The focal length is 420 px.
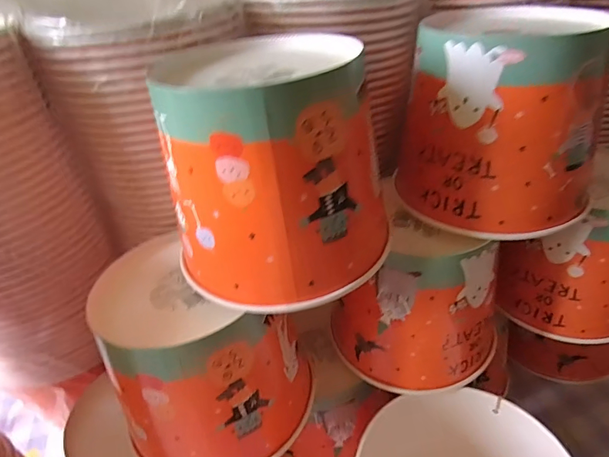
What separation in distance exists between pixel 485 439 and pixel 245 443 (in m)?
0.21

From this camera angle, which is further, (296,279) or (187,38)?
(187,38)

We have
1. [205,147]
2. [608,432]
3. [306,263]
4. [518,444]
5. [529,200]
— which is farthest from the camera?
[608,432]

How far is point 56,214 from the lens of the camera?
35.7 cm

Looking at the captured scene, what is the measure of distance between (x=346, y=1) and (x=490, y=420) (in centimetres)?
36.7

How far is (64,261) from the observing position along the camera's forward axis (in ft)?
1.24

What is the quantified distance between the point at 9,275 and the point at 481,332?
0.39 m

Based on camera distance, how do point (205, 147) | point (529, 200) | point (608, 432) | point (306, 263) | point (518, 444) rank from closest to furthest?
1. point (205, 147)
2. point (306, 263)
3. point (529, 200)
4. point (518, 444)
5. point (608, 432)

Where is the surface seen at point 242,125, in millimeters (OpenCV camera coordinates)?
(-31, -52, 215)

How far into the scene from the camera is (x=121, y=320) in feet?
0.94

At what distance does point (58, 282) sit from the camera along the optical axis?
382 millimetres

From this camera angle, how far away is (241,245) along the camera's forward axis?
249 millimetres

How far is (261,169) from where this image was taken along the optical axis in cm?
22.4

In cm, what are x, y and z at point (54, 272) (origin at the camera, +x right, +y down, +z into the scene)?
(-21.7, 3.9, 37.6)

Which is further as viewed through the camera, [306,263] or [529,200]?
[529,200]

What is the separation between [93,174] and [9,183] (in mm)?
65

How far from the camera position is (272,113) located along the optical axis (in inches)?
8.37

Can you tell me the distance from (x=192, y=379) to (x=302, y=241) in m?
0.11

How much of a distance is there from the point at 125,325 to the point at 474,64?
28.1cm

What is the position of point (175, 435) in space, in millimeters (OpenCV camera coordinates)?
(-88, 142, 292)

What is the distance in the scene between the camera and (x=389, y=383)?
0.36 meters

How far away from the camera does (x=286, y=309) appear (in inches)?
10.27

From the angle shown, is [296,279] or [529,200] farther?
[529,200]
